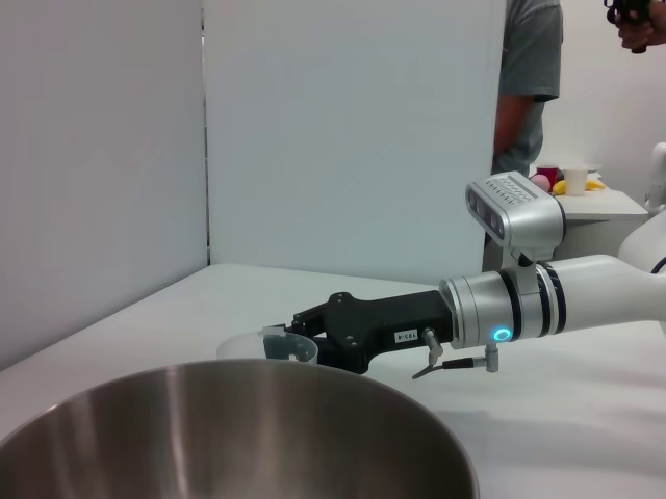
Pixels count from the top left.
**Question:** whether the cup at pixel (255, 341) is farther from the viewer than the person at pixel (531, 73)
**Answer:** no

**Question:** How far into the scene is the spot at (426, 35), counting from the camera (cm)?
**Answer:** Somewhere near 78.9 cm.

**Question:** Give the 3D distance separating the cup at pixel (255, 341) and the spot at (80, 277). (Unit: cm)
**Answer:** That's roughly 28.1 cm.

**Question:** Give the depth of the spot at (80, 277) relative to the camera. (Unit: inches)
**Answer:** 26.4 in, roughly.

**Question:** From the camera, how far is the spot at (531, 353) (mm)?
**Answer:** Somewhere near 631 mm.

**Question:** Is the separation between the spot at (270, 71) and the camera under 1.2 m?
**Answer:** yes

